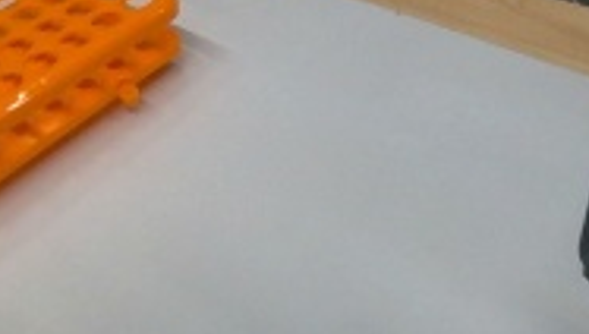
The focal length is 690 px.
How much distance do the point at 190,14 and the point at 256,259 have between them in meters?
0.200

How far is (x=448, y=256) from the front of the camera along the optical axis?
305 millimetres

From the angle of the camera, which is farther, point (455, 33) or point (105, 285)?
point (455, 33)

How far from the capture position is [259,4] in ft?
1.454

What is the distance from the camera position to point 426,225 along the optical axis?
31.7cm

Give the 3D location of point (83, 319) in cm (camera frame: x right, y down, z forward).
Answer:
(-8.7, 6.3, 28.1)

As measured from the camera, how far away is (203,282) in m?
0.295

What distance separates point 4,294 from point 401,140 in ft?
0.661

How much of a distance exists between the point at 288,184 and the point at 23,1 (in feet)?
0.607

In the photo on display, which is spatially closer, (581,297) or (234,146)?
(581,297)

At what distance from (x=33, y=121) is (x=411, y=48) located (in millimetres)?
217

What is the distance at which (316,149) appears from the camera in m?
0.350

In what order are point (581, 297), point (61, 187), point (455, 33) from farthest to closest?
point (455, 33) → point (61, 187) → point (581, 297)

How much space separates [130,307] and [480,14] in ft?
0.998

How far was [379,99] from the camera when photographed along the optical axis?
376 mm

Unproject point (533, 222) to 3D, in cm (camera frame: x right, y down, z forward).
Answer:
(10.0, 2.2, 31.8)

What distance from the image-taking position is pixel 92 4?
36.6 cm

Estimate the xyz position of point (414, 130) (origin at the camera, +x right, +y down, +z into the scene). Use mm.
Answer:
(58, -19, 358)

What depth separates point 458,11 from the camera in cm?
46.9

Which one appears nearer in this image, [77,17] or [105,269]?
[105,269]

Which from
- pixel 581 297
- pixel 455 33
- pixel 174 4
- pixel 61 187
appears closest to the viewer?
pixel 581 297

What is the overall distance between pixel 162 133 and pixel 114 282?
93 millimetres

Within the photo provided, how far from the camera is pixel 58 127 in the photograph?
0.334 meters
